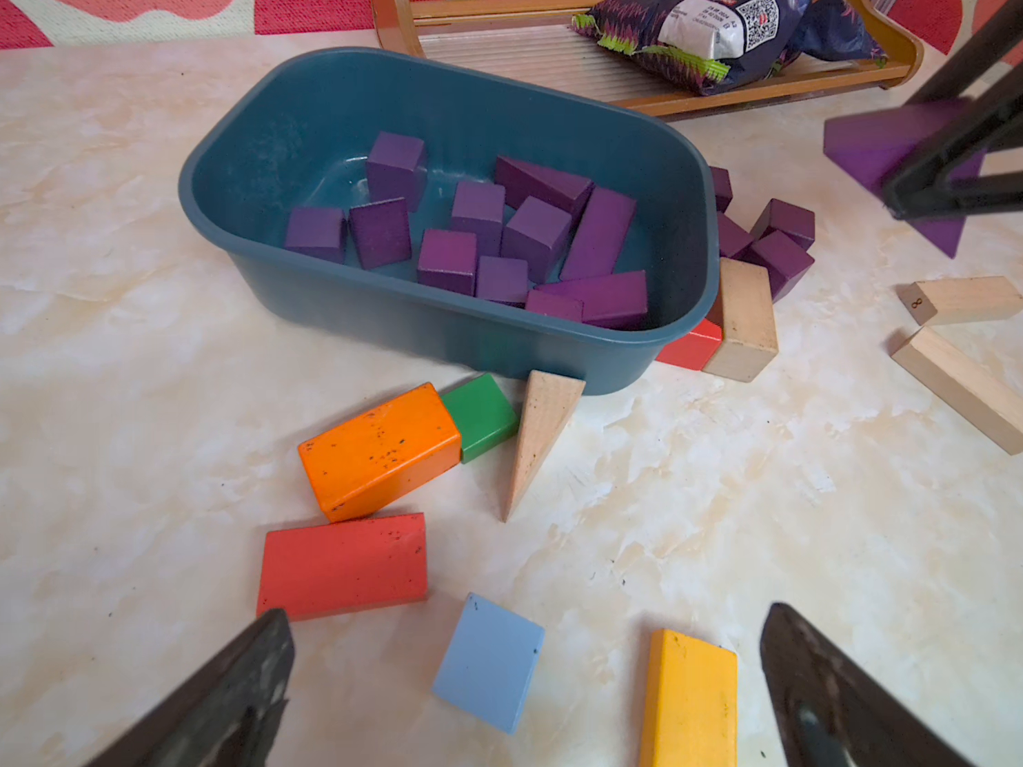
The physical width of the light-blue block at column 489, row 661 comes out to 29 millimeters.
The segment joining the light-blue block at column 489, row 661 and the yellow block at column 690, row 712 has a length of 75 millimeters.
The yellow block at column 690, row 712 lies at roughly 164 millimeters from the camera.
